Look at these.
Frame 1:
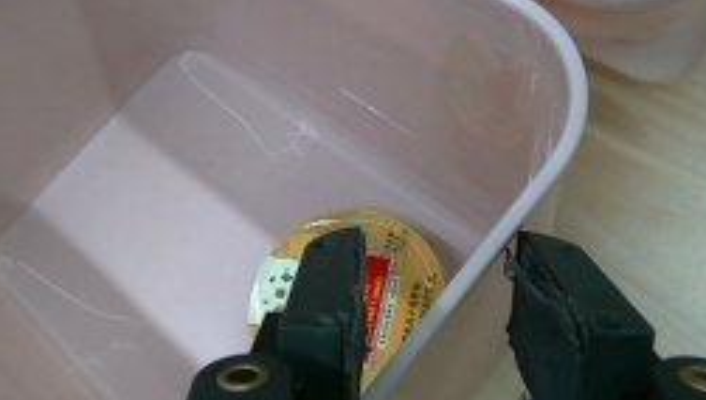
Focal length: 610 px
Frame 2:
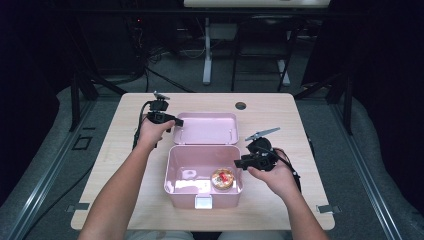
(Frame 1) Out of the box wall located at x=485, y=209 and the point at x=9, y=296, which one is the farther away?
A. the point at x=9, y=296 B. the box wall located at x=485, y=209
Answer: A
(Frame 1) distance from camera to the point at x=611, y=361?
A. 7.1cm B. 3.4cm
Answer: A
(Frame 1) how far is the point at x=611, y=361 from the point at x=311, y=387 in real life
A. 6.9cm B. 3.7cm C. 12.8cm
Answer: B
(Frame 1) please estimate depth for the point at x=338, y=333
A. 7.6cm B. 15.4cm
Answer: A
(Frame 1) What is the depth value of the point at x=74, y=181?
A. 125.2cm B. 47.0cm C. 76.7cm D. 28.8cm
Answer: D
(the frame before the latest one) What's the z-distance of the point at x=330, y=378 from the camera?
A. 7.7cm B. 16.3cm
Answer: A
